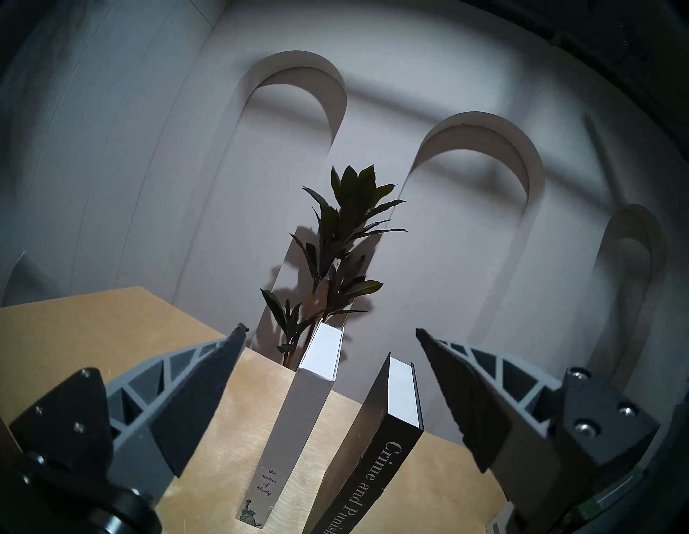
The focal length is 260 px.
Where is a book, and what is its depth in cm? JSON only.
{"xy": [316, 371], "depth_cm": 26.5}
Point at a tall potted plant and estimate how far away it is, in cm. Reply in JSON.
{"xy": [343, 225], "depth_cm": 131.5}
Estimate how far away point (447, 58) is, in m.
1.421
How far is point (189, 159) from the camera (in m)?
1.667
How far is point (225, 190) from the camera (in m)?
1.850
